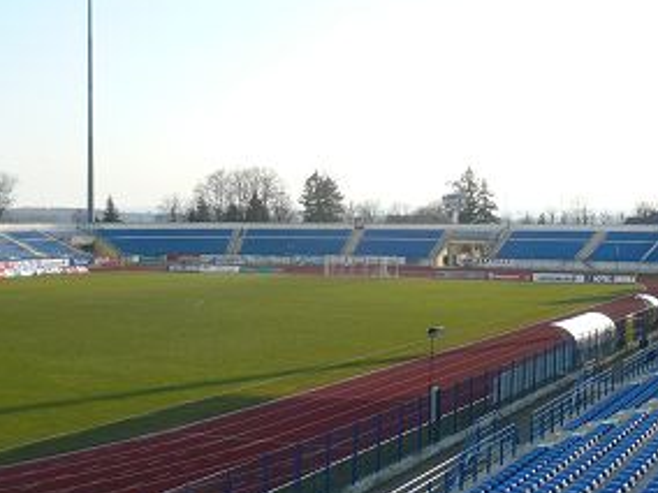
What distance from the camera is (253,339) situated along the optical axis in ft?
150

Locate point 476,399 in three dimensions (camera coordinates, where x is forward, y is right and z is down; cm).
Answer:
(3019, 410, 427)

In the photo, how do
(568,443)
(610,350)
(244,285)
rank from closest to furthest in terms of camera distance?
1. (568,443)
2. (610,350)
3. (244,285)

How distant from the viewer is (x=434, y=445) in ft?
84.5

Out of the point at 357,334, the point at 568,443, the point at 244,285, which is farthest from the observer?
the point at 244,285

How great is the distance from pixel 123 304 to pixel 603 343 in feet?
103

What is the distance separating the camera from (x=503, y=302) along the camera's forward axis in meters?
63.3

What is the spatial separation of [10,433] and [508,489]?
15198mm

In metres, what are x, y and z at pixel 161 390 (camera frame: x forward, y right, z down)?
(33.47, -5.23, 4.47)

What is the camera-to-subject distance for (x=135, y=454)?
82.1 feet

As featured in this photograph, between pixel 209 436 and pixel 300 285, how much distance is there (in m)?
50.3

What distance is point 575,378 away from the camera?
114 ft

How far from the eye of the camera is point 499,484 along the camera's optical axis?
17847 millimetres

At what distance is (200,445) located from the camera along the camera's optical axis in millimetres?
26064

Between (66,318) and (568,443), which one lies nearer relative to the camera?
(568,443)

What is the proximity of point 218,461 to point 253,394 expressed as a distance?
26.8 ft

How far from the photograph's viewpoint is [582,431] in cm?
2154

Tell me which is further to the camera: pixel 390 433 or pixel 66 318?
pixel 66 318

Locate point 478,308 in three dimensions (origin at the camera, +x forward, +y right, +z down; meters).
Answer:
(58.94, 8.11, 3.42)

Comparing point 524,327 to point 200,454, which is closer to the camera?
point 200,454

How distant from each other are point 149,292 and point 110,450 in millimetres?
45204

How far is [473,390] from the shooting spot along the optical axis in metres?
30.0

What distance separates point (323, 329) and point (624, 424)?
2929cm
